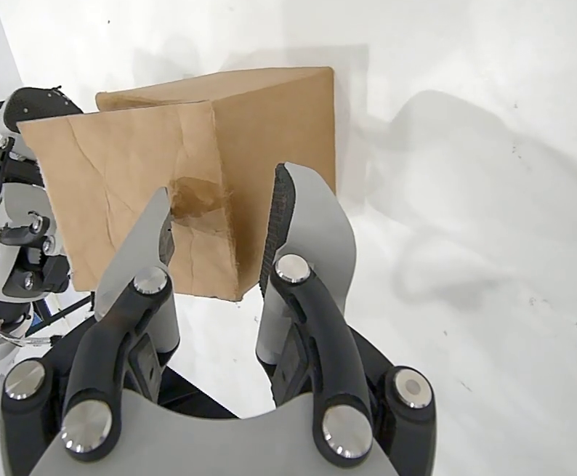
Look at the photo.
Between the surface at (183, 54) and the surface at (59, 64), how much farther out is the latter? Round it. Tell me briefly. 4 inches, approximately.
From the camera, how far is the carton at (115, 163)? Round it. Answer in a sentence. I'd say 5 inches.
Please estimate how far the surface at (59, 64) lies from the carton at (115, 163). Round it. Answer in a sentence. I get 12 inches.
What's the camera-distance offset of the surface at (557, 448) beyond the surface at (333, 343)? Round it. Tell me briefly. 4 inches, approximately.
Give the 3D distance separating the surface at (434, 91) and the surface at (565, 179). Round it. Tell me briefly. Roughly 2 inches.
